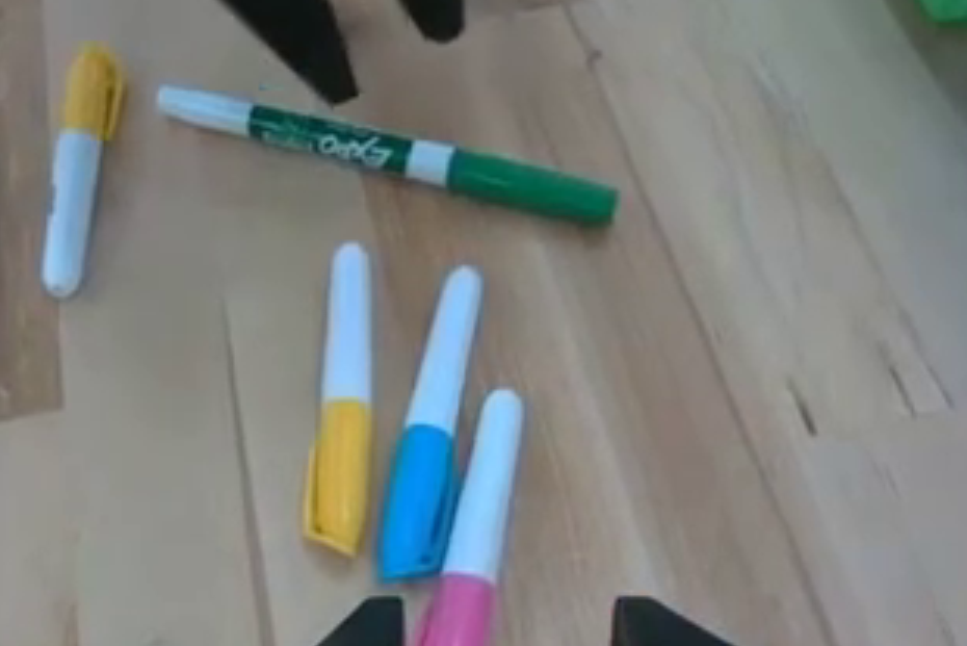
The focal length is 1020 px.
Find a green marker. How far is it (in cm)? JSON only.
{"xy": [503, 182], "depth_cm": 27.5}
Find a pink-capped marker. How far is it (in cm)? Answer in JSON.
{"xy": [453, 638], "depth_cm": 21.6}
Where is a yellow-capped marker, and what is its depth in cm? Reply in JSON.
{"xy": [92, 95], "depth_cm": 29.2}
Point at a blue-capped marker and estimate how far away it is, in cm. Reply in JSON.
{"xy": [419, 510], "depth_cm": 22.9}
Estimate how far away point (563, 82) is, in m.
0.304
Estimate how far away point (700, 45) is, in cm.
31.0
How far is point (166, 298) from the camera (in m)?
0.270
